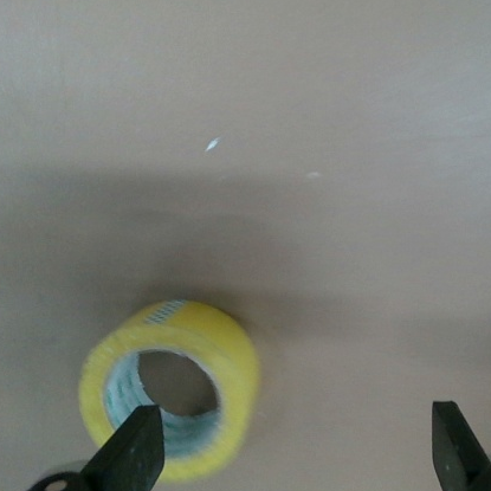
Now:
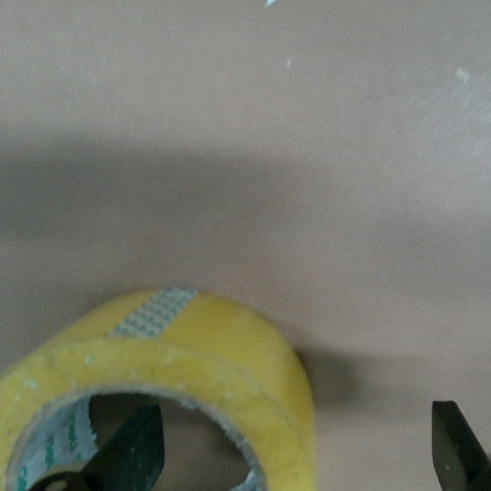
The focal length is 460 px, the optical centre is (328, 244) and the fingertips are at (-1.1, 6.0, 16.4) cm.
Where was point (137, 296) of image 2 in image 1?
[153, 305]
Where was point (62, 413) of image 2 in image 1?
[124, 363]
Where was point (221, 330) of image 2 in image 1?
[196, 318]
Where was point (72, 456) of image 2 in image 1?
[129, 391]
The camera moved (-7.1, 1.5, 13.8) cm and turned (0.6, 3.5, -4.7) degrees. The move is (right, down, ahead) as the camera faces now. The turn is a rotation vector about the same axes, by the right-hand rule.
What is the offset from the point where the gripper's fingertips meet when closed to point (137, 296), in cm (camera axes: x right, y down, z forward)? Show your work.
Match in image 1: (153, 305)
Lens distortion: small, but there's too little parallax to triangulate reliably
Estimated depth ≈ 16.2 cm
Right of the camera = (x − centre x) × depth / focal length = (137 − 328) × 16.2 / 460 = -6.7 cm
Down from the camera = (y − centre y) × depth / focal length = (296 − 244) × 16.2 / 460 = 1.8 cm
From the fingertips = (right, down, depth) − fingertips = (-6.7, 1.8, 16.2) − (-1.1, 6.0, 16.4) = (-5.6, -4.2, -0.2) cm
Would the fingertips close on that exact spot? no
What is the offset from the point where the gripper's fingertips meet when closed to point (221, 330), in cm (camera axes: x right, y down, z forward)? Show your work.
Match in image 1: (196, 318)
Lens distortion: small
Without the rotation = (196, 318) rotated by (-0.6, -3.5, 4.7) degrees = (159, 312)
Parallax in x = 159 − 221 = -62 px
Pixels from centre = 159 − 328 = -169 px
Depth = (focal length × move right − pixels from centre × move ahead) / parallax = (460 × (-7.1) − (-169) × 13.8) / (-62) = (-3266 − (-2332.2)) / (-62) = -933.8 / (-62) = 15.1 cm
Right of the camera = (x − centre x) × depth / focal length = (221 − 328) × 15.1 / 460 = -3.5 cm
Down from the camera = (y − centre y) × depth / focal length = (330 − 244) × 15.1 / 460 = 2.8 cm
From the fingertips = (right, down, depth) − fingertips = (-3.5, 2.8, 15.1) − (-1.1, 6.0, 16.4) = (-2.4, -3.2, -1.3) cm
Would the fingertips close on that exact spot? no
